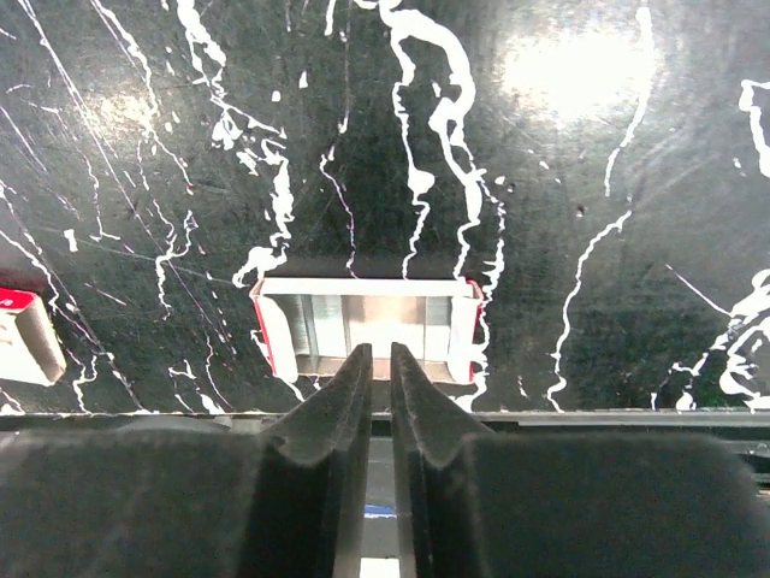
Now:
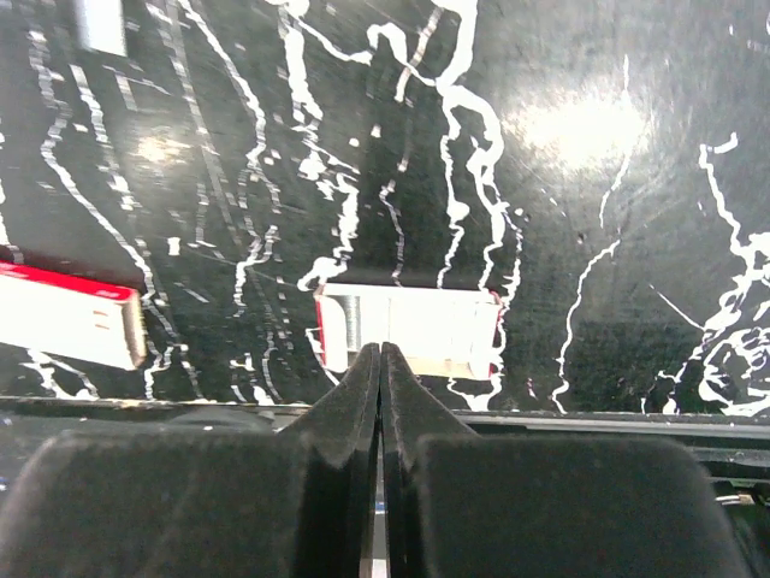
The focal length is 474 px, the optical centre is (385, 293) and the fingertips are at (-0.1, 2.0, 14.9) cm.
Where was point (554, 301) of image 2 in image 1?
[547, 289]
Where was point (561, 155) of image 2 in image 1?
[553, 103]
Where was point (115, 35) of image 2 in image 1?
out of view
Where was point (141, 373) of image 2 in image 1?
[68, 385]
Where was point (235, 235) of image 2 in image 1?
[142, 224]
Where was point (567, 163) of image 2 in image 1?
[562, 113]
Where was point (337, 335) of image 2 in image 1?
[282, 337]
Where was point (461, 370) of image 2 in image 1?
[437, 370]
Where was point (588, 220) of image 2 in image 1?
[590, 188]
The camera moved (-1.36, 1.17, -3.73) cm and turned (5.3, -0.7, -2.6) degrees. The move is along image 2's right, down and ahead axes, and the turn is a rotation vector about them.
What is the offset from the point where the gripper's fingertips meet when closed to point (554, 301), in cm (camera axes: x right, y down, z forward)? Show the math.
Match in image 1: (547, 289)
Lens distortion: small
Without the rotation = (547, 289) rotated by (-5.3, 0.7, 2.6) degrees = (553, 341)
Disparity in y = 341 - 301 = 40 px
Pixels from centre = 341 - 293 = 48 px
Depth = (focal length * move down - pixels from centre * move ahead) / disparity = (474 * 1.17 - 48 * (-3.73)) / 40 = (554.58 - (-179.04)) / 40 = 733.62 / 40 = 18.3 cm
Right of the camera = (x - centre x) * depth / focal length = (554 - 385) * 18.3 / 474 = 6.5 cm
Down from the camera = (y - centre y) * depth / focal length = (301 - 293) * 18.3 / 474 = 0.3 cm
Offset = (right, down, depth) - fingertips = (6.5, 0.3, 18.3) - (-0.1, 2.0, 14.9) = (6.6, -1.7, 3.4) cm
Between the fingers? no
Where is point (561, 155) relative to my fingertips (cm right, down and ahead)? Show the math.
Match in image 1: (553, 103)
Lens distortion: small
Without the rotation = (553, 103) rotated by (-5.3, 0.7, 2.6) degrees = (561, 159)
Disparity in y = 159 - 155 = 4 px, too small to triangulate
Depth ~ 15.5 cm
Right of the camera = (x - centre x) * depth / focal length = (561 - 385) * 15.5 / 474 = 5.8 cm
Down from the camera = (y - centre y) * depth / focal length = (155 - 293) * 15.5 / 474 = -4.5 cm
Offset = (right, down, depth) - fingertips = (5.8, -4.5, 15.5) - (-0.1, 2.0, 14.9) = (5.9, -6.5, 0.6) cm
Between the fingers? no
